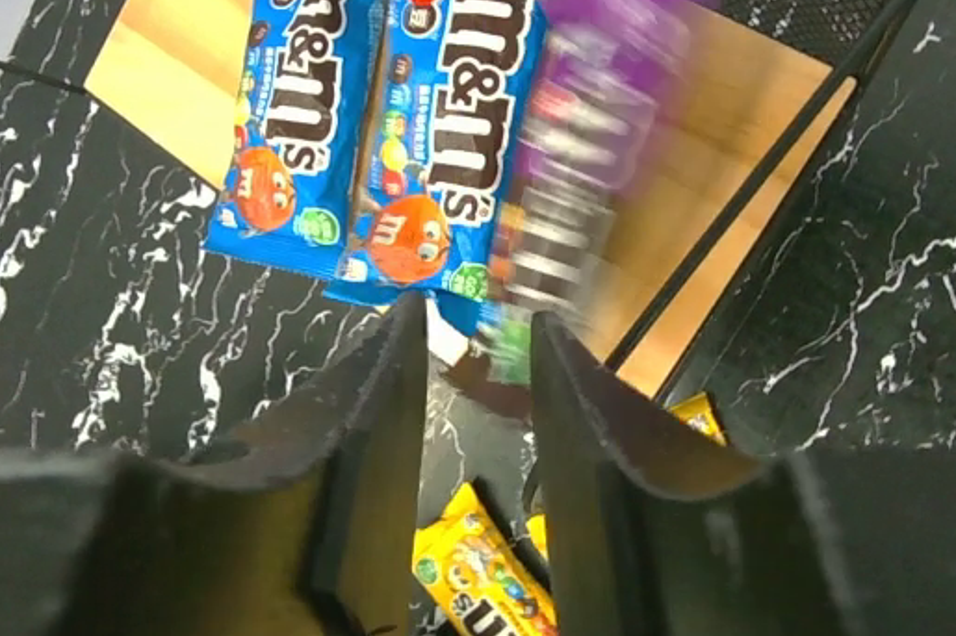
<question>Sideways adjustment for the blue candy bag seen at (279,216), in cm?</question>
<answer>Left 7.2 cm.</answer>
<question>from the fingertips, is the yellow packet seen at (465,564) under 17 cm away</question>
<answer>No.</answer>
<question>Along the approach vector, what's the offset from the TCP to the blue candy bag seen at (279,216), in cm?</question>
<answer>Roughly 9.5 cm.</answer>
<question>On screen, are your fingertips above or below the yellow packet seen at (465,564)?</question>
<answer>Above.</answer>
